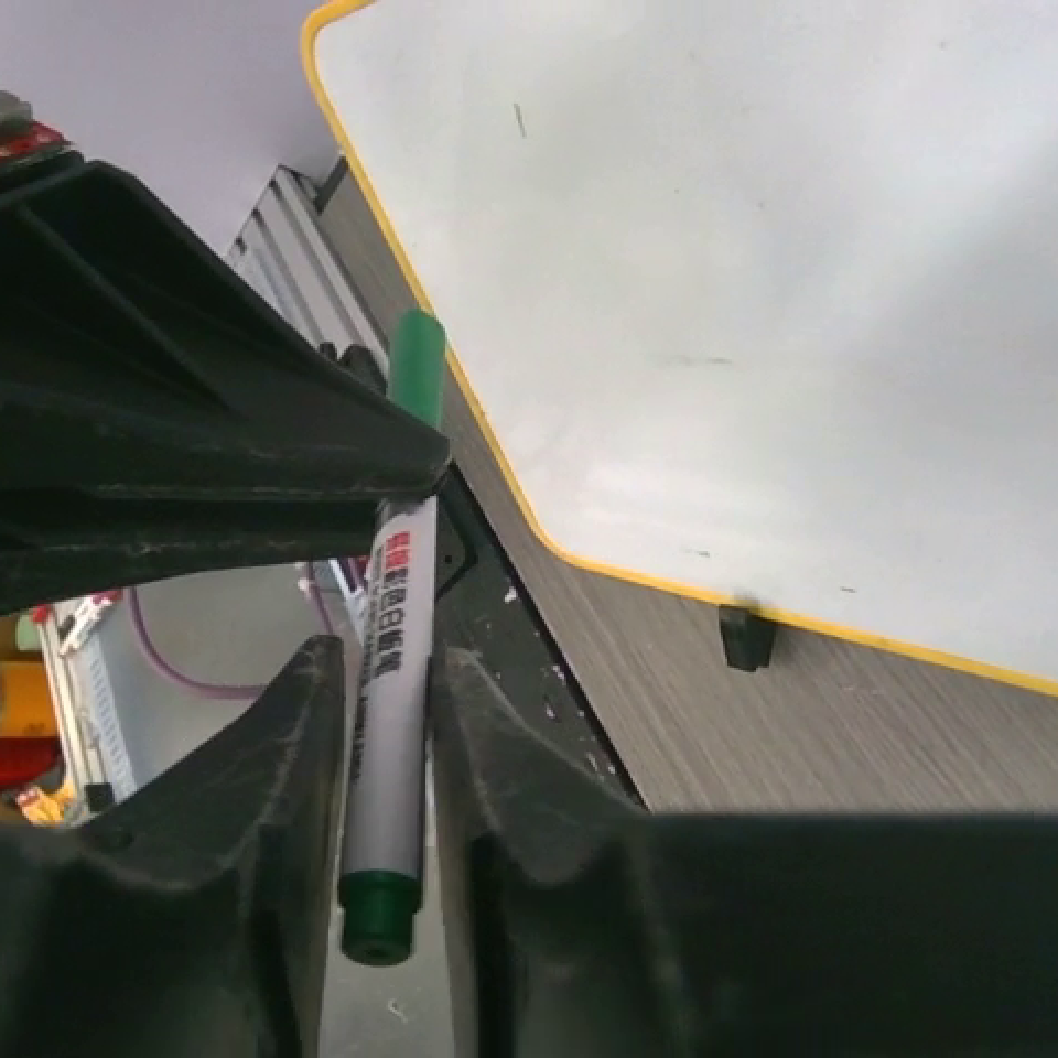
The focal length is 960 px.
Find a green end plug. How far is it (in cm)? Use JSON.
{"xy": [380, 898], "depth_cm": 10.9}
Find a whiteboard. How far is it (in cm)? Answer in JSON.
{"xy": [880, 270], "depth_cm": 26.0}
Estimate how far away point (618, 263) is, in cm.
32.8
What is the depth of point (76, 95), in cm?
67.7
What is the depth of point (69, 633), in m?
0.994
